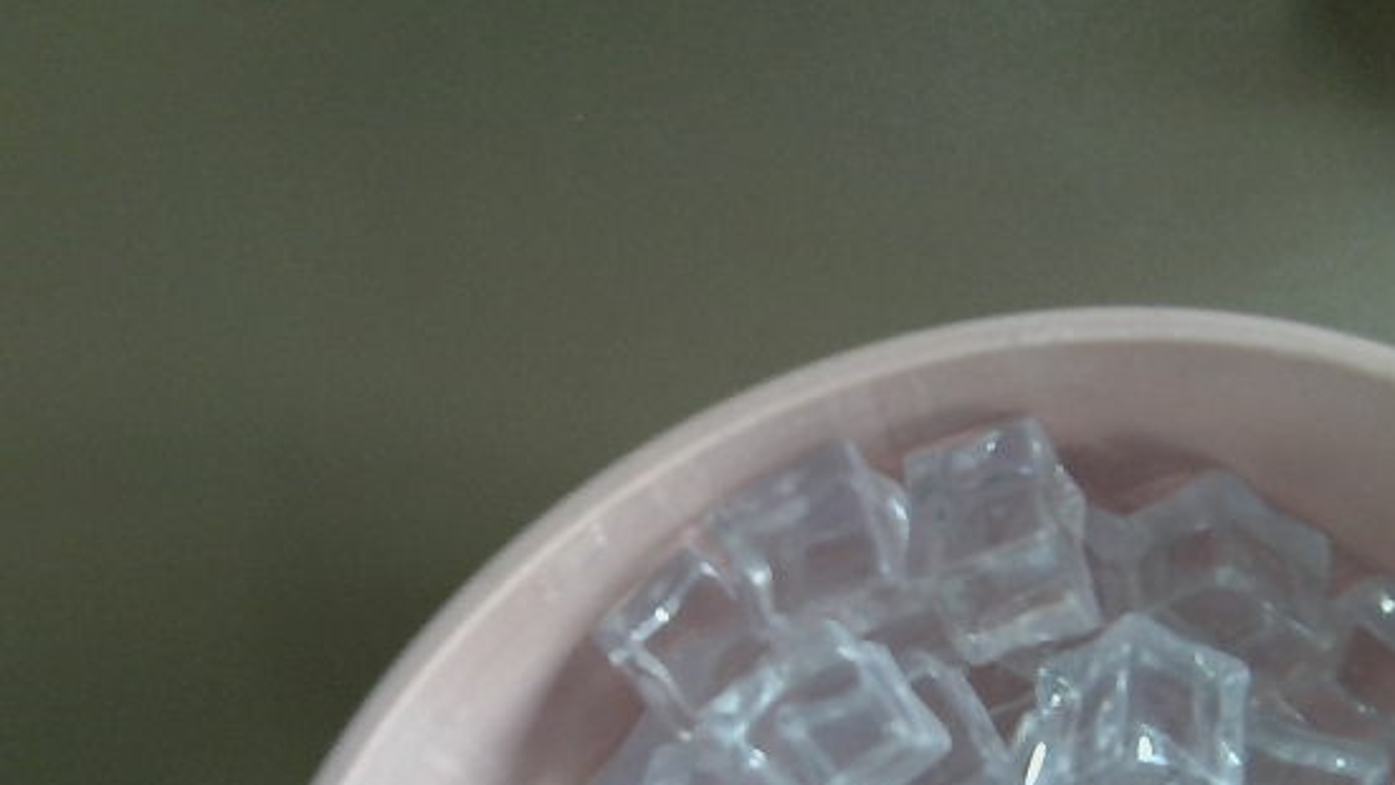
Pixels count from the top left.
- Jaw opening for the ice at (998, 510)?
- Approximately 24 millimeters
